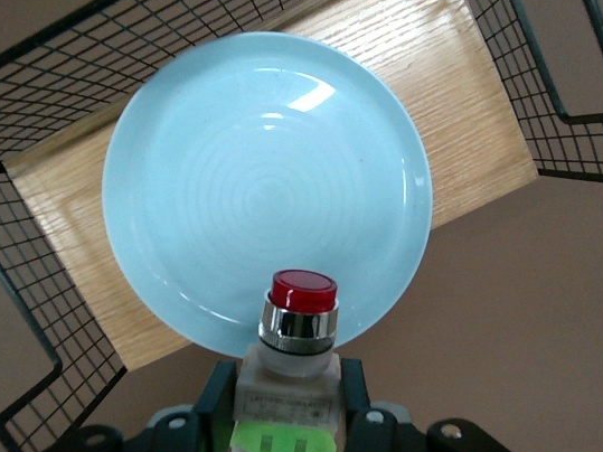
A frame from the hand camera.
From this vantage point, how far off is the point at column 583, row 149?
Somewhere near 15.4 inches.
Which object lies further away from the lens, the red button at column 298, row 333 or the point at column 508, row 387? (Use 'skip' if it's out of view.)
The point at column 508, row 387 is the more distant one.
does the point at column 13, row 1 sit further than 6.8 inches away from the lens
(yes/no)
yes
